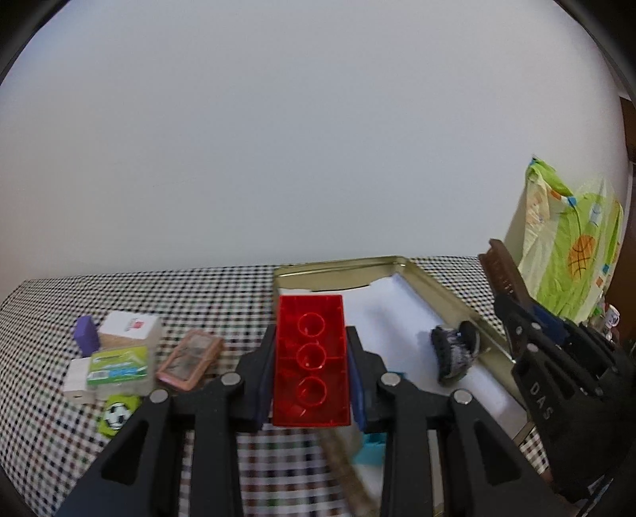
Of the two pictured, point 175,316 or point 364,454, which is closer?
point 364,454

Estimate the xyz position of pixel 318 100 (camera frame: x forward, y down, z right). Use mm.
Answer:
(299, -250, 10)

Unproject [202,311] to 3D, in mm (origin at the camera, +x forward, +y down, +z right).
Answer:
(284, 54, -138)

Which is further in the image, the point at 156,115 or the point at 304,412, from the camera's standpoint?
the point at 156,115

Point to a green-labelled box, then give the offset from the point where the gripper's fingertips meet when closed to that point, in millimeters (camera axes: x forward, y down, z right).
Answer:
(119,368), offset (27, 56, -176)

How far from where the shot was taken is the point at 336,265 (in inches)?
12.55

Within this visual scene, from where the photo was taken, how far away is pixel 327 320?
0.377ft

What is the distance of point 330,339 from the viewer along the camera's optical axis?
0.359ft

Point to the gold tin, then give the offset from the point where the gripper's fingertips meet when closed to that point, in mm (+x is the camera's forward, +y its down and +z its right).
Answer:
(449, 306), offset (130, 11, 168)

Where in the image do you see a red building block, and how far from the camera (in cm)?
(311, 358), 10.3 cm

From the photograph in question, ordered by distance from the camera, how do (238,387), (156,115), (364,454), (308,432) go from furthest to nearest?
(156,115)
(308,432)
(364,454)
(238,387)

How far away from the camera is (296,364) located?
0.10 meters

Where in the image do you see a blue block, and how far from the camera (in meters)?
(372, 451), 0.114 meters

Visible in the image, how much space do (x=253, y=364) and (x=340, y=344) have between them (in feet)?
0.13

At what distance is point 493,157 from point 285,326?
0.56 metres

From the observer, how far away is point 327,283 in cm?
32.2

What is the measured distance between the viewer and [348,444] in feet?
0.47

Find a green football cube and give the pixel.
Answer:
[117,414]

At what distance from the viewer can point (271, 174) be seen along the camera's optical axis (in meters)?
0.34

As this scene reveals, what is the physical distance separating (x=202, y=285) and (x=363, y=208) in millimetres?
287

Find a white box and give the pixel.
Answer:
[129,326]

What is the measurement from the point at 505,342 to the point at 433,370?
82mm

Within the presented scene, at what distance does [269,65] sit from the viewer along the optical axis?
0.26m
